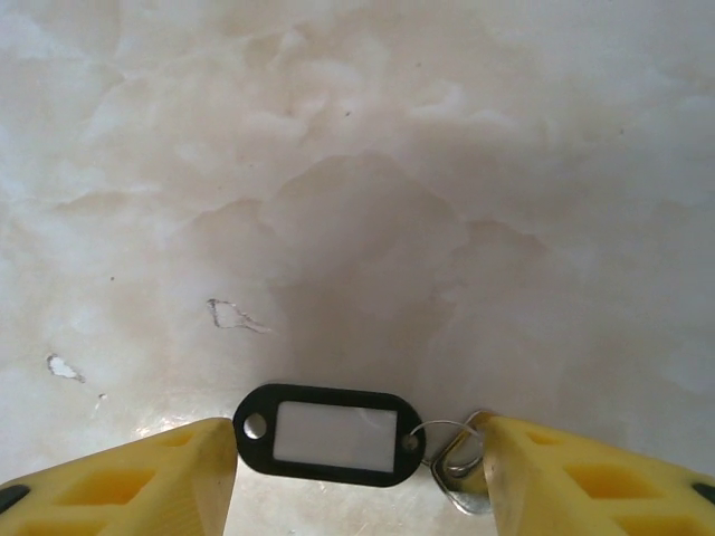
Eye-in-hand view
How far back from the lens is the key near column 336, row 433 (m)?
Approximately 0.113 m.
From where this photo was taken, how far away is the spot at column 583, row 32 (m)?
Approximately 0.098 m.
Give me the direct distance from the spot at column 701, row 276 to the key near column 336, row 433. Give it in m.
Approximately 0.094 m.
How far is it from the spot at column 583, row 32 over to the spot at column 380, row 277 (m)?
Approximately 0.072 m.
